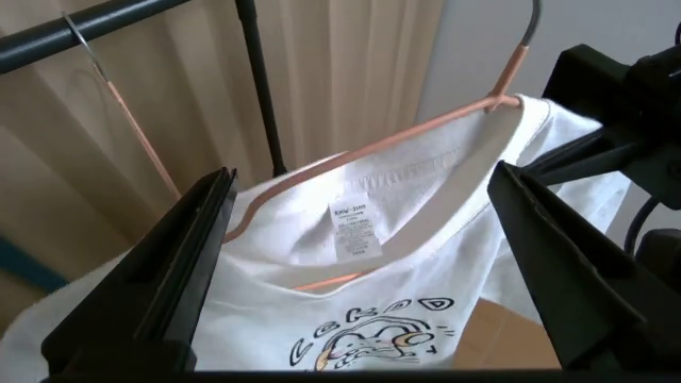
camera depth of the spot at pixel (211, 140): 29.4 in
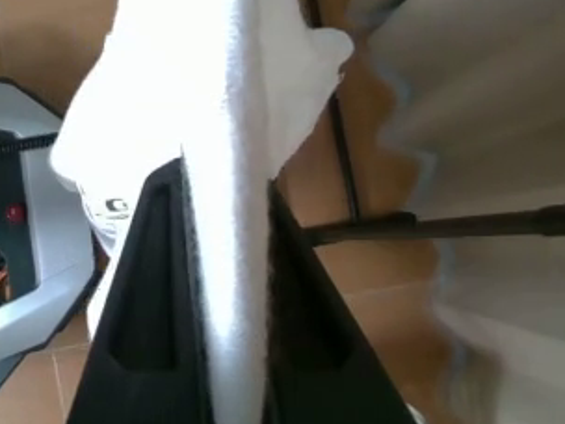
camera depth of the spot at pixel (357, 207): 51.7 in
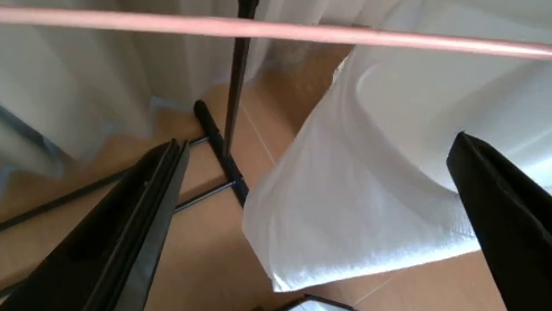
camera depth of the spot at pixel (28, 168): 40.0 in
